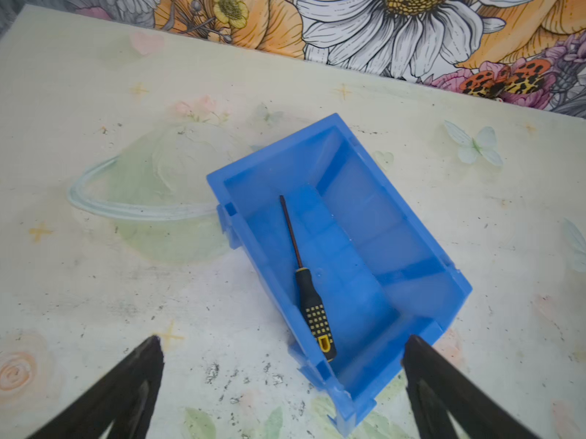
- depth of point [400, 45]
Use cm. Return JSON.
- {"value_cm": 43.3}
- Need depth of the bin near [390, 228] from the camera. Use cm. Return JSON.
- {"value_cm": 26.3}
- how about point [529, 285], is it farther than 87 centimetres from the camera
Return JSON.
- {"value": false}
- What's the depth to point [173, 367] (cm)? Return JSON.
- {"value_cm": 25.6}
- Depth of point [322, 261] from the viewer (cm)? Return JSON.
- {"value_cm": 32.0}
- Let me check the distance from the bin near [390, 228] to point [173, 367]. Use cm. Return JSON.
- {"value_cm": 26.4}
